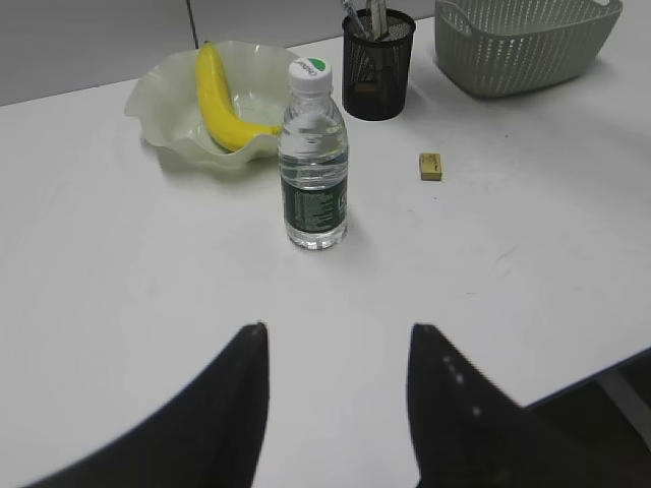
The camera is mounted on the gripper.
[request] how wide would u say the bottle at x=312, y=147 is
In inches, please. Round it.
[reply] 2in.
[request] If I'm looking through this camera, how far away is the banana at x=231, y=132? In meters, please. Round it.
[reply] 0.53m.
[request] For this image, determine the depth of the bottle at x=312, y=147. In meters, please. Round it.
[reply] 0.37m.
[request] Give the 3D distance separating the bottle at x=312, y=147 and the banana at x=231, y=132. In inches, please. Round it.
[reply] 7in.
